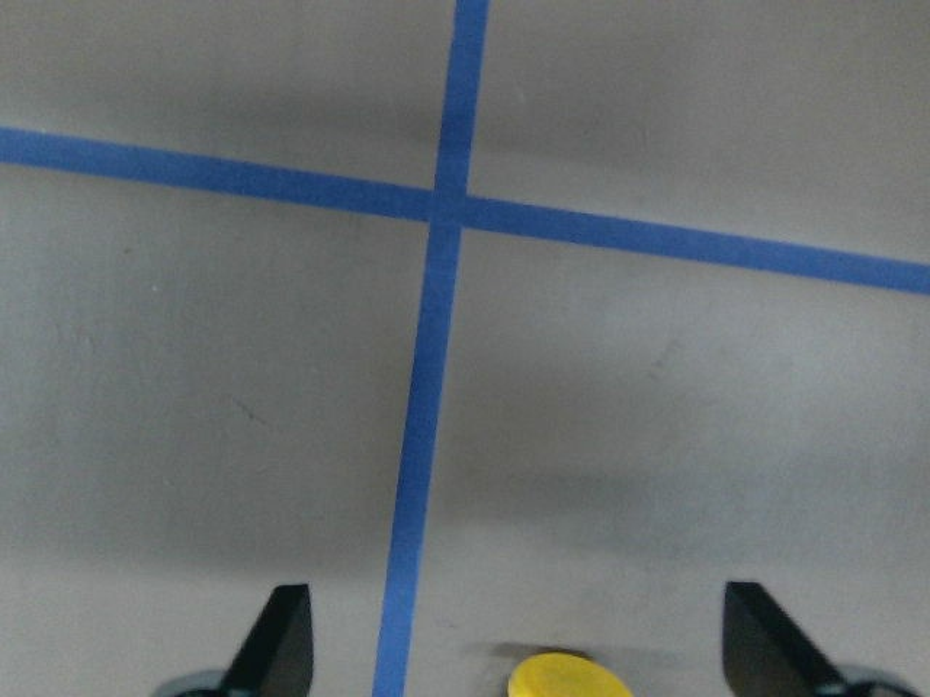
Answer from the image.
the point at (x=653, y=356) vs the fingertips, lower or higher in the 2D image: higher
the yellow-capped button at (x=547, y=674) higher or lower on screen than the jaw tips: lower
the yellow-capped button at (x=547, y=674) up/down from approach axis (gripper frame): 0.04m down
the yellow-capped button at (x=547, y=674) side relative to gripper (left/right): right
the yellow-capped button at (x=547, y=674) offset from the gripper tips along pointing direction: 0.04m
